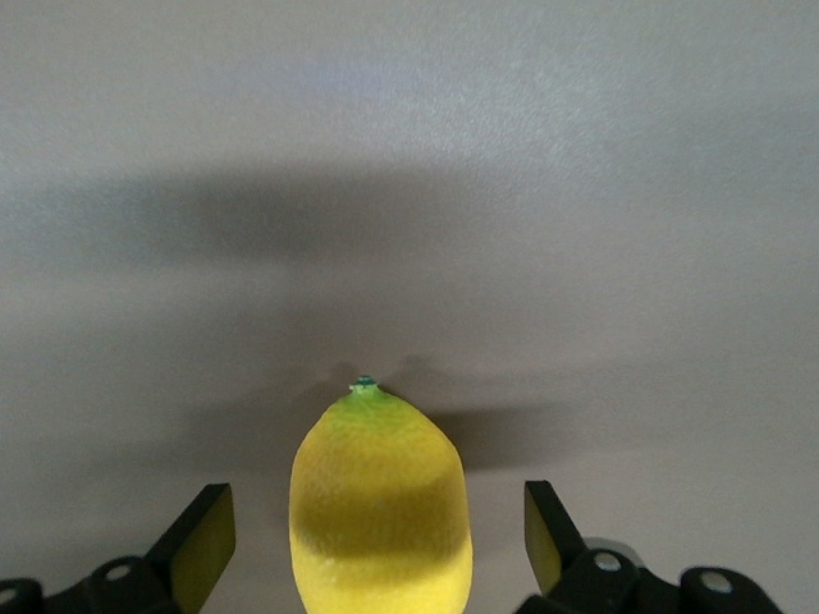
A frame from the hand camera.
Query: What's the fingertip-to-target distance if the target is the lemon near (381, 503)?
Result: Around 0.9 in.
